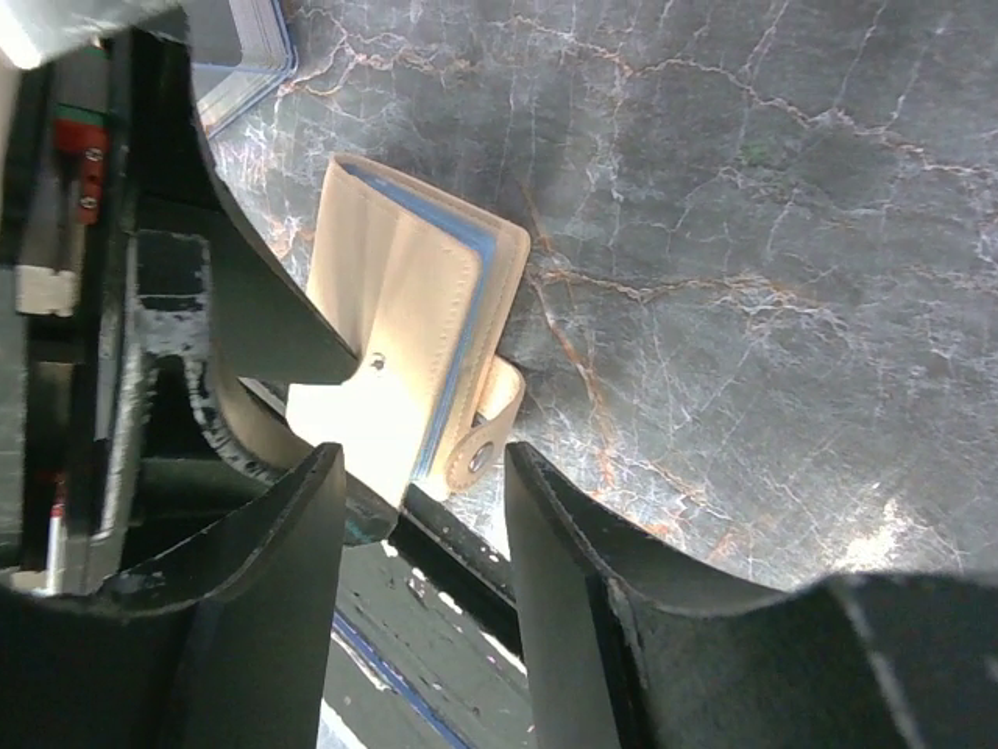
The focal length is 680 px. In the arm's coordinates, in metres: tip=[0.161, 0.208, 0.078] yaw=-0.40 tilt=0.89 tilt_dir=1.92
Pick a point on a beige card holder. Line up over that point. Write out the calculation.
Beige card holder: at (417, 266)
Where the gripper would land: (577, 384)
Error right in the image ≈ -0.045 m
Error up in the image ≈ 0.033 m
Image right, in the arm's axes = (cos(yaw), sin(yaw)) = (cos(-0.40), sin(-0.40)) = (0.921, -0.389)
Image up, in the arm's axes = (-sin(yaw), cos(yaw)) = (0.389, 0.921)
Move = error right × image right + error up × image up = -0.045 × (0.921, -0.389) + 0.033 × (0.389, 0.921) = (-0.029, 0.048) m
Target = tip + move = (0.161, 0.208) + (-0.029, 0.048) = (0.132, 0.256) m
Distance to move = √((-0.029)² + 0.048²) = 0.056 m
Lined up before the move (within 0.02 m)? 0.056 ≥ 0.02, so no
